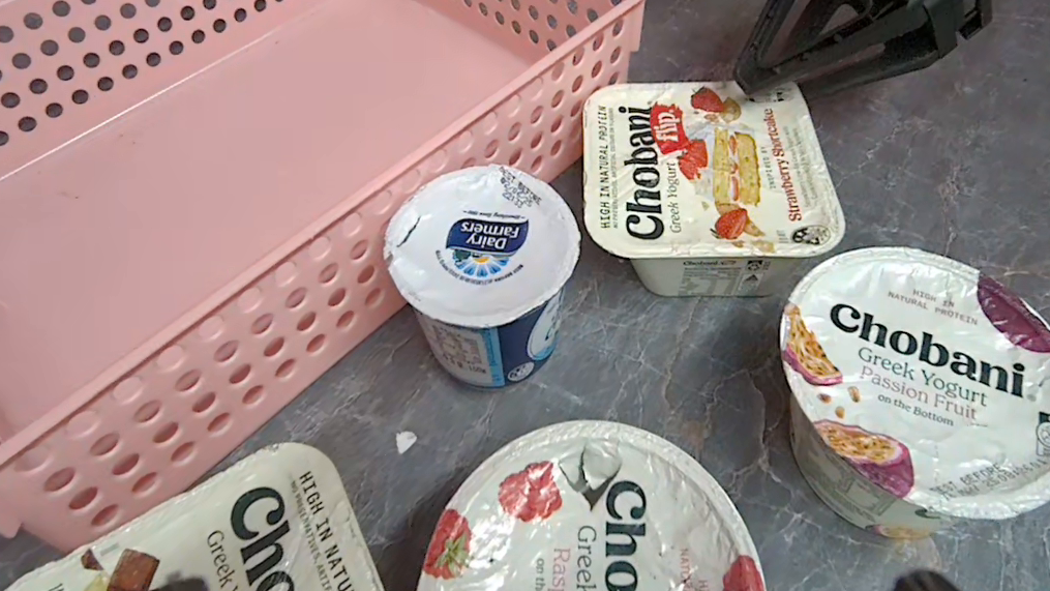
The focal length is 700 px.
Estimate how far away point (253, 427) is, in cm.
29.0
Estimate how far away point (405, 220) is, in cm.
27.7
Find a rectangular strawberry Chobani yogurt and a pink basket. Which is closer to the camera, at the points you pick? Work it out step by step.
Rectangular strawberry Chobani yogurt: at (713, 204), depth ≈ 30.9 cm
Pink basket: at (78, 196), depth ≈ 37.5 cm
Compare the depths: 30.9 < 37.5
Answer: rectangular strawberry Chobani yogurt
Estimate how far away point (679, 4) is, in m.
0.483
